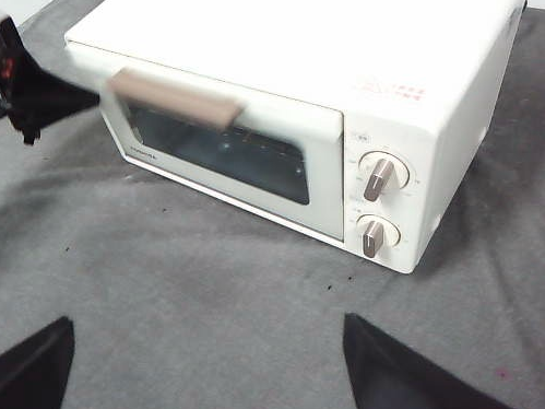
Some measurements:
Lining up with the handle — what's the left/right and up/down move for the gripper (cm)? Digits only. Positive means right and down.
(-2.8, -1.1)
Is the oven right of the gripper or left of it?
right
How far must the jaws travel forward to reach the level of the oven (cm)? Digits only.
33.0
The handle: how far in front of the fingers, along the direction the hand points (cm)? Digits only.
31.9
